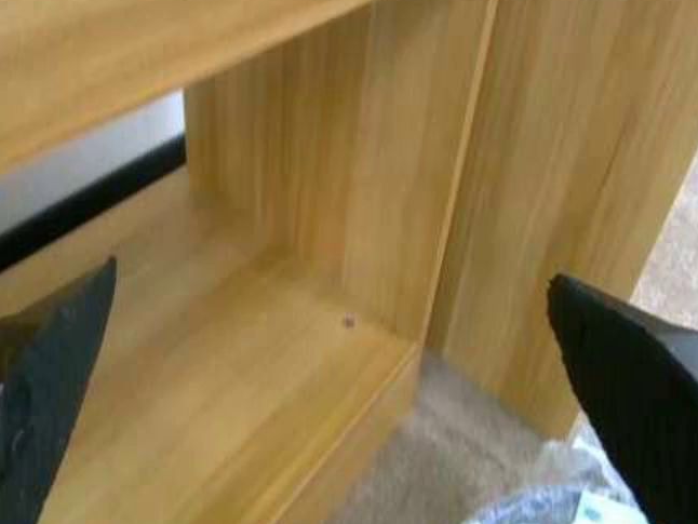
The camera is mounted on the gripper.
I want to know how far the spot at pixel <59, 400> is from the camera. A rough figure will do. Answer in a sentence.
The camera sees the spot at pixel <59, 400> at a depth of 9 centimetres.

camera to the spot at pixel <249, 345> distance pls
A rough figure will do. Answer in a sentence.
The camera sees the spot at pixel <249, 345> at a depth of 53 centimetres.

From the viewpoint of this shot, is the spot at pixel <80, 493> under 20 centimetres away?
no

